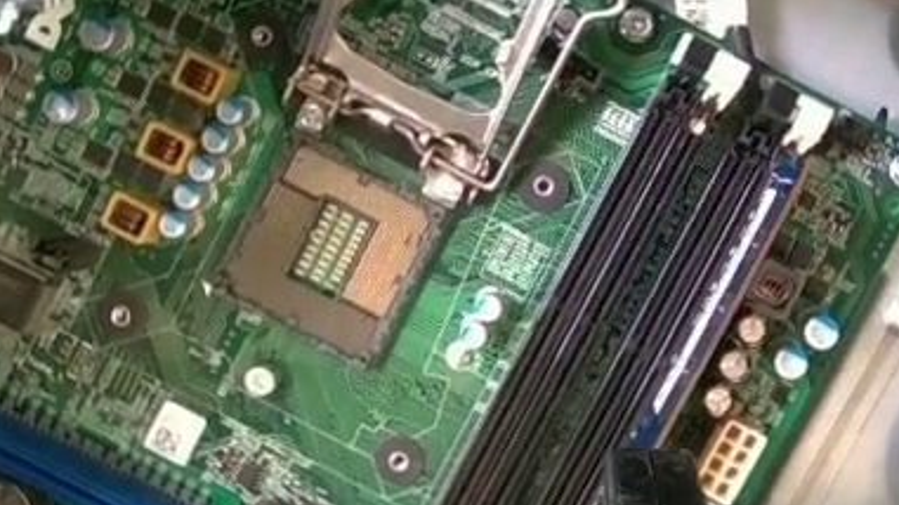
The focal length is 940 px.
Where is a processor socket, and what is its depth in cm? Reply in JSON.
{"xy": [336, 234], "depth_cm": 22.1}
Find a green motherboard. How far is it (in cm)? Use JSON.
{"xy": [67, 128], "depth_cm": 22.0}
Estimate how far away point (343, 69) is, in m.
0.212
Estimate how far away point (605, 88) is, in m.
0.220
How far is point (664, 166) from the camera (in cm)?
21.6
